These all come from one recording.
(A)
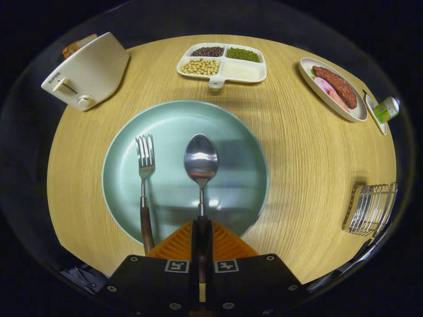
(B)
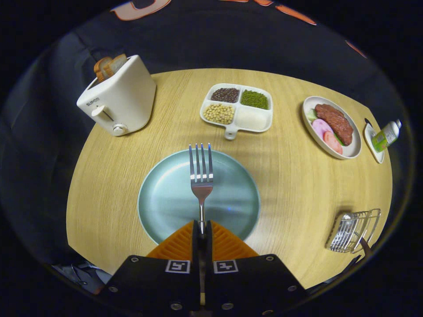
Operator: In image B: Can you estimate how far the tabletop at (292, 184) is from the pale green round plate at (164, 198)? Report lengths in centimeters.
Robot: 24.3
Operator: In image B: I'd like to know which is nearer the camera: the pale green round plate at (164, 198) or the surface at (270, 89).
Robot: pale green round plate at (164, 198)
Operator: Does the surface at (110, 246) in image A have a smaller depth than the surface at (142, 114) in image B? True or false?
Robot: true
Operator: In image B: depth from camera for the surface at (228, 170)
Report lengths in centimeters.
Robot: 25.5
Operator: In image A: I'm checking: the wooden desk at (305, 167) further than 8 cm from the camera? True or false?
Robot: true
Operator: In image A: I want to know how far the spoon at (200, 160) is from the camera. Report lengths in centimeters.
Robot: 16.8
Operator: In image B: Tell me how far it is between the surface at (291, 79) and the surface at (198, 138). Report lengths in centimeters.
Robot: 45.2
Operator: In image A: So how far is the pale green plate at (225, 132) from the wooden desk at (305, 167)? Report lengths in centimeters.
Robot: 12.6
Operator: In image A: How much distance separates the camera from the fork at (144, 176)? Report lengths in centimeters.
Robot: 17.3
